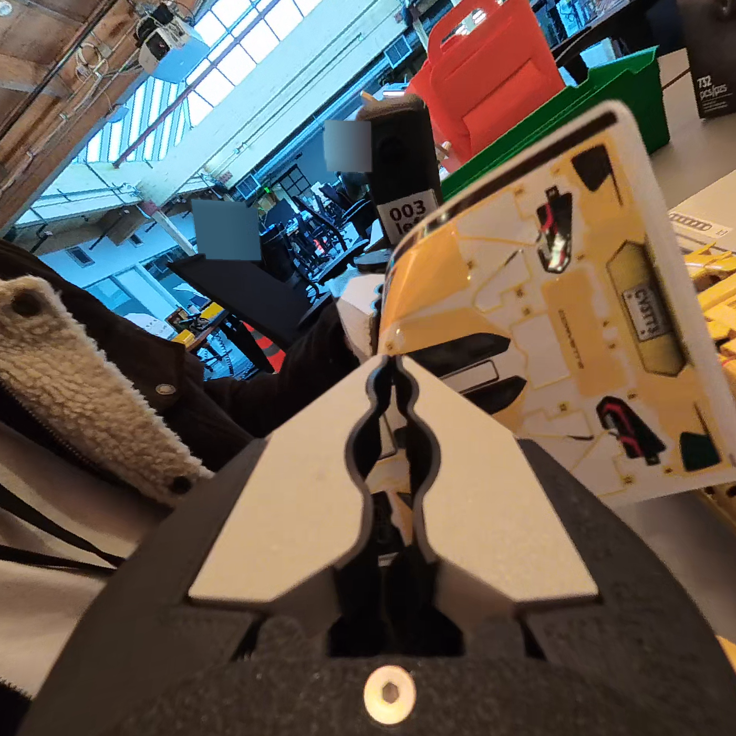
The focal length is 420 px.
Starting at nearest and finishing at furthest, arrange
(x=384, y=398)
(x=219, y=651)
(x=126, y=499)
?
(x=219, y=651)
(x=384, y=398)
(x=126, y=499)

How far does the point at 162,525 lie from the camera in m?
0.077

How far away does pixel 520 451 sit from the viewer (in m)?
0.089

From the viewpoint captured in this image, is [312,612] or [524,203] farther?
[524,203]

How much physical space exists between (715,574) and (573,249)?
0.145m

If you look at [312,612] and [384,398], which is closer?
[312,612]

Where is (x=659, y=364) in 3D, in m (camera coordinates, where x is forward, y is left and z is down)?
(0.117, -0.085, -0.001)

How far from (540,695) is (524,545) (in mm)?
25

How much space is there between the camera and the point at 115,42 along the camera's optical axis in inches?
173.51

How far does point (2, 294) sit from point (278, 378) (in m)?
0.225

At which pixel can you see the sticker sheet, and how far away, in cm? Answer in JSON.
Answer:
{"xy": [576, 324], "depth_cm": 12.7}

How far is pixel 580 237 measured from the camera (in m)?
0.124

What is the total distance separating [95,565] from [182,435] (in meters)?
0.114

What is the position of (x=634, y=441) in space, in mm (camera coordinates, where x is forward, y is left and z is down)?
(123, -83, 23)

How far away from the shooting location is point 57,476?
0.286m

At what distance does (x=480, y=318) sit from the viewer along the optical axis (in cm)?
13.9

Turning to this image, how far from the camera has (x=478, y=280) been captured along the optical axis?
139 millimetres

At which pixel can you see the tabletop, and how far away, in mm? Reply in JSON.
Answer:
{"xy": [712, 172], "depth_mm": 404}

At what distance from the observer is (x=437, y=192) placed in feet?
0.918
